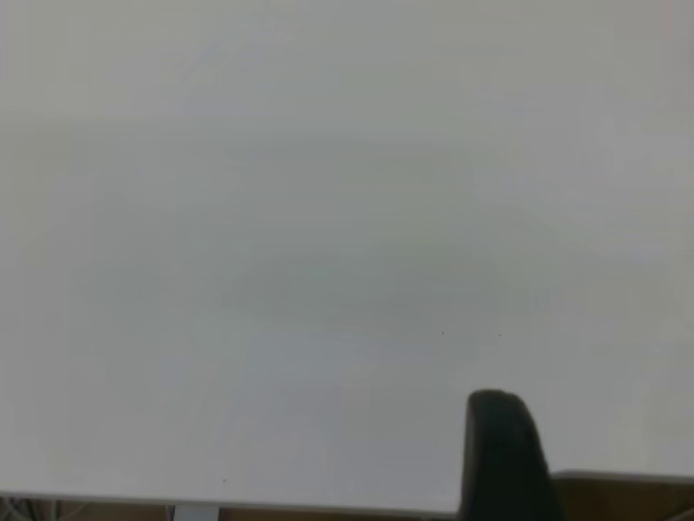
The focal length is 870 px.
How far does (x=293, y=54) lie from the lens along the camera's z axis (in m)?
0.57

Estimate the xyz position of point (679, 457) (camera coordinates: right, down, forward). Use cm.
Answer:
(17.2, 10.2, 45.6)

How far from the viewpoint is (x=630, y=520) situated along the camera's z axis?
126.8 centimetres

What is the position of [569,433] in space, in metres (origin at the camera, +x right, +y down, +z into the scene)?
(0.117, 0.091, 0.462)

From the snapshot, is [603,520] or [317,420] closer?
[317,420]

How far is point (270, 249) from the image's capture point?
51.2cm

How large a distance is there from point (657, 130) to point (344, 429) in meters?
0.27

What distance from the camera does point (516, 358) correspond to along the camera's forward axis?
1.577ft

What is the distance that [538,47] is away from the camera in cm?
57.2

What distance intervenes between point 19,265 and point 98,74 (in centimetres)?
13.9

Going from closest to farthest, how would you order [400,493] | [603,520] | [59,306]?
[400,493] < [59,306] < [603,520]

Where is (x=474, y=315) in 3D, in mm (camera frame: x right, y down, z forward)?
(72, 31, 492)

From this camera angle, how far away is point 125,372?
18.93 inches

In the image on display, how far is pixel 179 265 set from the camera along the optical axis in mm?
508

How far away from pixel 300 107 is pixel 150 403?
20.8 cm

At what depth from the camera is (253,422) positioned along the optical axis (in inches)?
18.43

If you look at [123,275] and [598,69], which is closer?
[123,275]

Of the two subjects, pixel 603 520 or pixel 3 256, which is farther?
pixel 603 520

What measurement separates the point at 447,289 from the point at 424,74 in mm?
152

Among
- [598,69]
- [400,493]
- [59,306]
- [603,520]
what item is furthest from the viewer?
[603,520]

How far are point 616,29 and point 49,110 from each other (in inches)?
14.64

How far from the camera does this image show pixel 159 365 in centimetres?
48.3

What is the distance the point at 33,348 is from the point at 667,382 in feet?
1.14
